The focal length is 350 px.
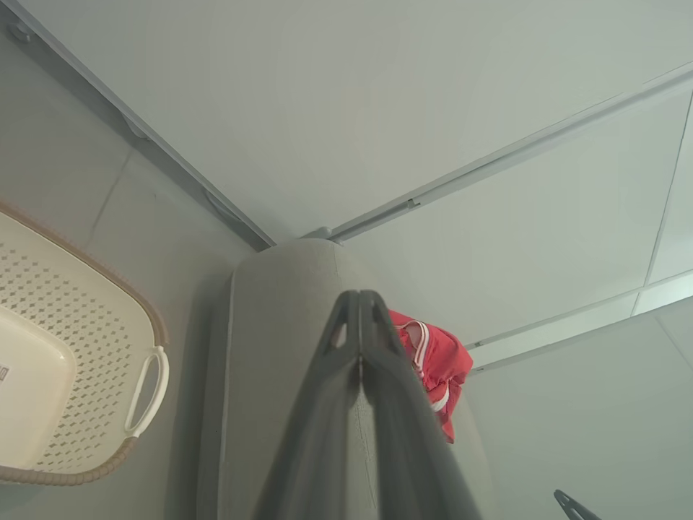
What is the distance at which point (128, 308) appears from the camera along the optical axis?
17.93 inches

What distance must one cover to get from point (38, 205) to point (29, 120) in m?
0.171

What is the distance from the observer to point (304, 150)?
2.692 feet

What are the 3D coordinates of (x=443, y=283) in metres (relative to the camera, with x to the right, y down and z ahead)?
(0.343, 0.082, 1.223)

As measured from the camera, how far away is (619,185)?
951 millimetres

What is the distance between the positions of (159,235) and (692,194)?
146.9cm

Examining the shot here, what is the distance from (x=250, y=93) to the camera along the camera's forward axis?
28.06 inches

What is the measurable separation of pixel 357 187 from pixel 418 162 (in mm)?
164

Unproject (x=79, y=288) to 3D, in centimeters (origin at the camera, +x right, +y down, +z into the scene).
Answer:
(-32.1, 3.4, 43.0)

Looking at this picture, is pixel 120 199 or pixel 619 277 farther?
pixel 619 277

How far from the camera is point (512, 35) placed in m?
0.680

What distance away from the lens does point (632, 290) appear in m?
1.344

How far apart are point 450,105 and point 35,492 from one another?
3.091ft

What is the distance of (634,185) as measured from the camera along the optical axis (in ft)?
3.144

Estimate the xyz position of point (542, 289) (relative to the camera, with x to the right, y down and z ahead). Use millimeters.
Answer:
(745, 110, 1290)

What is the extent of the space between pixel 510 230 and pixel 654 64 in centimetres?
51.5

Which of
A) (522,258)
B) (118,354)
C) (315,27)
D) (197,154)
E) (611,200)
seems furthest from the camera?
(522,258)

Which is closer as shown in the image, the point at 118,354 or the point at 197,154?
the point at 118,354

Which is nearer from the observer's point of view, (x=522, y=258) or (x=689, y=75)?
(x=689, y=75)

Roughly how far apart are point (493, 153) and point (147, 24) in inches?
30.20

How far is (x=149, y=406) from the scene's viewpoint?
0.387 m

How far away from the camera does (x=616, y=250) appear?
3.791 feet

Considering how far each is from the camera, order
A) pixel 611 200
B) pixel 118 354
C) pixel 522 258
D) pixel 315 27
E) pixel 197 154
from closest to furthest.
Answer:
pixel 118 354, pixel 315 27, pixel 197 154, pixel 611 200, pixel 522 258
